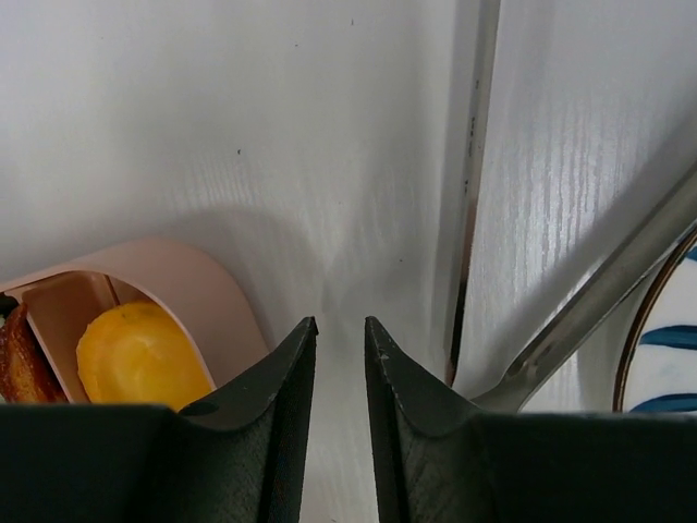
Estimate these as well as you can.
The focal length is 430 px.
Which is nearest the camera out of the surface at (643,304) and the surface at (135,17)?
the surface at (643,304)
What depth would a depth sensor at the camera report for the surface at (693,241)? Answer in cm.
around 11.0 centimeters
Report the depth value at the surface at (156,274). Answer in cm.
around 13.9 centimeters
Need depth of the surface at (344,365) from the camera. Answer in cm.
around 16.8 centimeters
